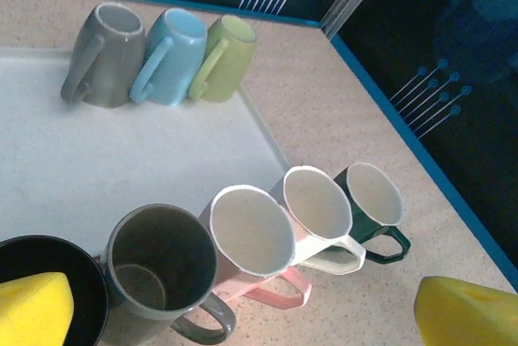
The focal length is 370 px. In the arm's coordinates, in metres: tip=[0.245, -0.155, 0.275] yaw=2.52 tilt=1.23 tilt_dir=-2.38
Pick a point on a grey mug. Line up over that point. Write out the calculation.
Grey mug: pixel (107, 52)
Going straight down, the gripper lands: below the picture
Offset right in the picture ~ -0.073 m
Offset up in the picture ~ 0.302 m
Picture right, in the arm's axes = (cos(yaw), sin(yaw)) = (cos(2.52), sin(2.52)) = (-0.813, 0.582)
Picture up, in the arm's axes = (-sin(yaw), cos(yaw)) = (-0.582, -0.813)
Move = offset right * picture right + offset up * picture up = -0.073 * (-0.813, 0.582) + 0.302 * (-0.582, -0.813) = (-0.116, -0.288) m
Target = tip + move = (0.245, -0.155) + (-0.116, -0.288) = (0.129, -0.443) m
Distance to move = sqrt((-0.116)**2 + (-0.288)**2) = 0.310 m
Lined up before moving (within 0.02 m)? 0.310 >= 0.02, so no
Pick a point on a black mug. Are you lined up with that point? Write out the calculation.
Black mug: pixel (22, 264)
Going straight down, the gripper lands: below the picture
Offset right in the picture ~ -0.069 m
Offset up in the picture ~ 0.070 m
Picture right, in the arm's axes = (cos(yaw), sin(yaw)) = (cos(2.52), sin(2.52)) = (-0.813, 0.582)
Picture up, in the arm's axes = (-sin(yaw), cos(yaw)) = (-0.582, -0.813)
Move = offset right * picture right + offset up * picture up = -0.069 * (-0.813, 0.582) + 0.070 * (-0.582, -0.813) = (0.015, -0.097) m
Target = tip + move = (0.245, -0.155) + (0.015, -0.097) = (0.260, -0.252) m
Distance to move = sqrt(0.015**2 + (-0.097)**2) = 0.098 m
Lined up (within 0.02 m)? 0.098 >= 0.02, so no
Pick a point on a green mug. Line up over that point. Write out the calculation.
Green mug: pixel (223, 59)
Going straight down, the gripper lands: below the picture
Offset right in the picture ~ 0.061 m
Offset up in the picture ~ 0.384 m
Picture right, in the arm's axes = (cos(yaw), sin(yaw)) = (cos(2.52), sin(2.52)) = (-0.813, 0.582)
Picture up, in the arm's axes = (-sin(yaw), cos(yaw)) = (-0.582, -0.813)
Move = offset right * picture right + offset up * picture up = 0.061 * (-0.813, 0.582) + 0.384 * (-0.582, -0.813) = (-0.273, -0.277) m
Target = tip + move = (0.245, -0.155) + (-0.273, -0.277) = (-0.028, -0.432) m
Distance to move = sqrt((-0.273)**2 + (-0.277)**2) = 0.389 m
Lined up before moving (within 0.02 m)? 0.389 >= 0.02, so no
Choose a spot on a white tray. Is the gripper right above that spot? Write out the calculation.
White tray: pixel (79, 180)
Going straight down, the gripper lands: below the picture
Offset right in the picture ~ -0.058 m
Offset up in the picture ~ 0.192 m
Picture right, in the arm's axes = (cos(yaw), sin(yaw)) = (cos(2.52), sin(2.52)) = (-0.813, 0.582)
Picture up, in the arm's axes = (-sin(yaw), cos(yaw)) = (-0.582, -0.813)
Move = offset right * picture right + offset up * picture up = -0.058 * (-0.813, 0.582) + 0.192 * (-0.582, -0.813) = (-0.065, -0.190) m
Target = tip + move = (0.245, -0.155) + (-0.065, -0.190) = (0.180, -0.345) m
Distance to move = sqrt((-0.065)**2 + (-0.190)**2) = 0.201 m
Lined up (within 0.02 m)? 0.201 >= 0.02, so no
